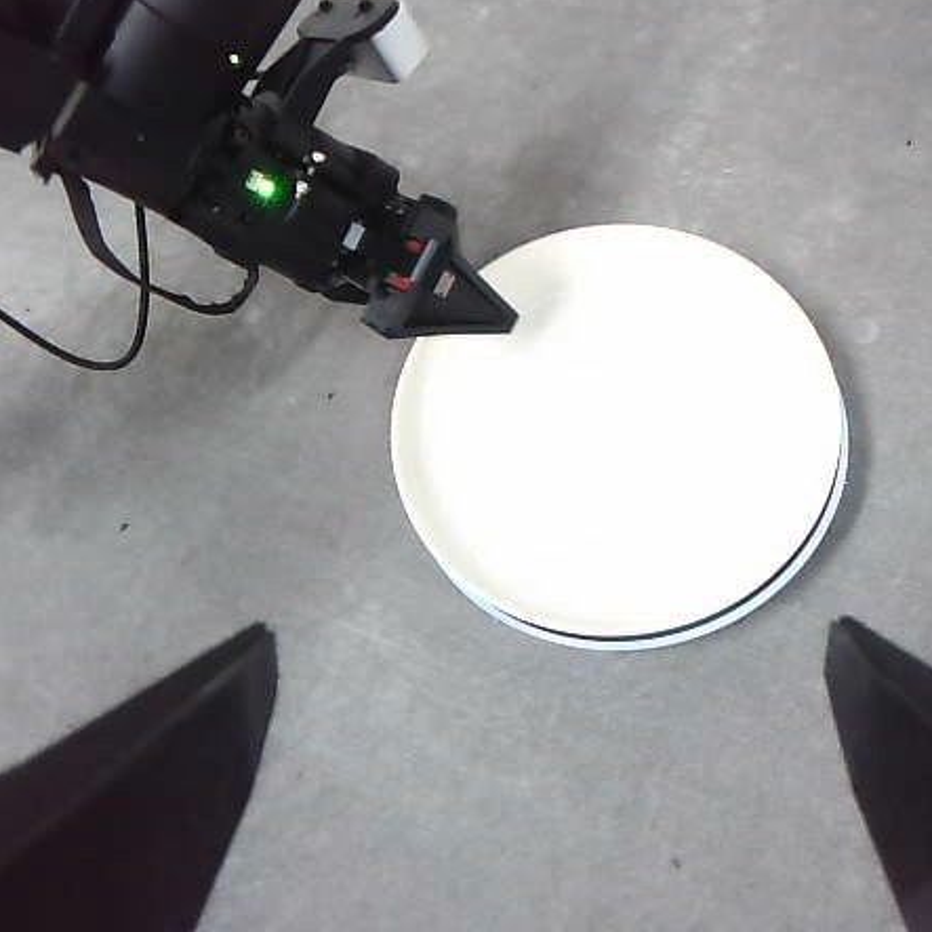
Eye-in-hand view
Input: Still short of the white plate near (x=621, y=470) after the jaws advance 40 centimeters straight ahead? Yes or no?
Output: no
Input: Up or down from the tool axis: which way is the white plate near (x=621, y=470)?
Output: down
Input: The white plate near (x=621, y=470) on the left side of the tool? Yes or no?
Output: no
